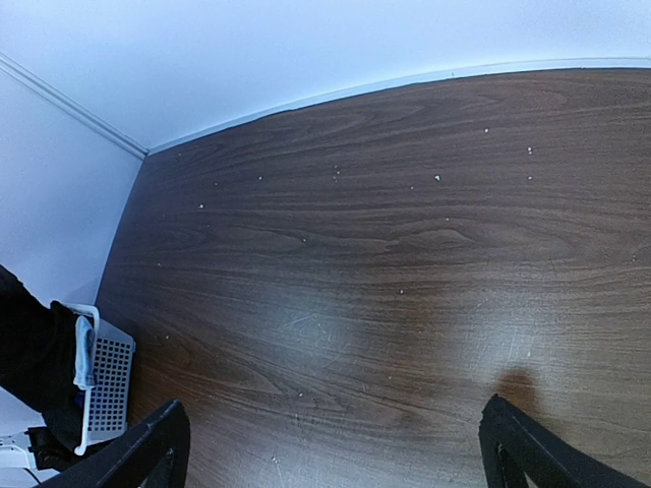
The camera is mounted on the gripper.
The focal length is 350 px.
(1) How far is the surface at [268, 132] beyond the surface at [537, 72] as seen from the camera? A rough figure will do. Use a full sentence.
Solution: Along the optical axis, the surface at [268, 132] is offset behind the surface at [537, 72] by 214 millimetres.
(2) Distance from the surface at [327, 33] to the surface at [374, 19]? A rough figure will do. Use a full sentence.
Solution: distance from the surface at [374, 19] to the surface at [327, 33] is roughly 73 millimetres
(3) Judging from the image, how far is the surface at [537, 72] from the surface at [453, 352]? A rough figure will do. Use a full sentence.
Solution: distance from the surface at [537, 72] to the surface at [453, 352] is roughly 358 millimetres
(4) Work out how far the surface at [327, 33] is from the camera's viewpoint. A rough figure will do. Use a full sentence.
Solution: The surface at [327, 33] appears at a camera distance of 421 millimetres.
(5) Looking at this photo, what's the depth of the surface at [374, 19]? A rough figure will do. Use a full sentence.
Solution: The surface at [374, 19] lies at roughly 384 millimetres from the camera.
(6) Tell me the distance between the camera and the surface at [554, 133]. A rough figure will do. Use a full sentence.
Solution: The depth of the surface at [554, 133] is 317 millimetres.
